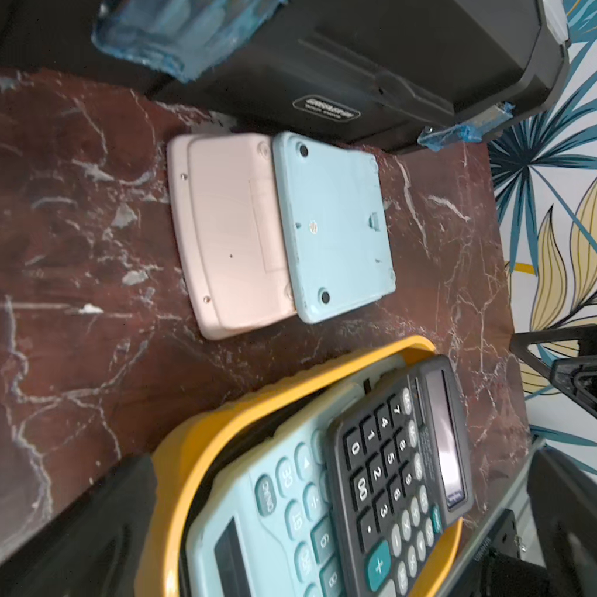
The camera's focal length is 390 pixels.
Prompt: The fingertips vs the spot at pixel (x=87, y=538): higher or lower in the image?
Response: Higher

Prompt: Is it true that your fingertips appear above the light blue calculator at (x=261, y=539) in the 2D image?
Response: Yes

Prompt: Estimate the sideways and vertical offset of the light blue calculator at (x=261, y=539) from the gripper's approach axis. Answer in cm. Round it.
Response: Left 4 centimetres and down 11 centimetres

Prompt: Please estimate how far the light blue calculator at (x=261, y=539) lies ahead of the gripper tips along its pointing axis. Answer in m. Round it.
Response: 0.04 metres

